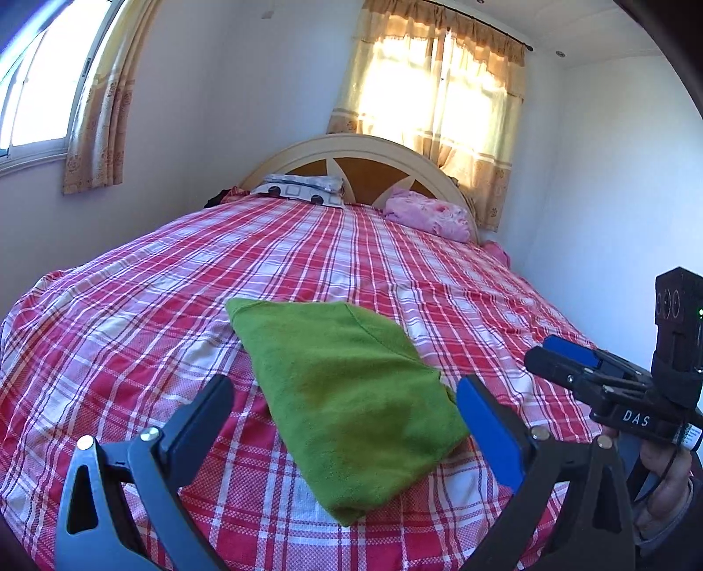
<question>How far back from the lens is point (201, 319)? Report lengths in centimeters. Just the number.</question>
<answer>34.7</answer>
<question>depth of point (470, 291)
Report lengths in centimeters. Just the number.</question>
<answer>66.8</answer>
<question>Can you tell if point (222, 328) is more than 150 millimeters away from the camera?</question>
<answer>yes</answer>
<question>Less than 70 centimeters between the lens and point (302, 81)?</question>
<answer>no</answer>
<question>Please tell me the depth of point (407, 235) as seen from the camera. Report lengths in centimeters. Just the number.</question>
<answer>116.2</answer>
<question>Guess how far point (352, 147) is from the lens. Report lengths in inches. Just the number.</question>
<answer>61.7</answer>
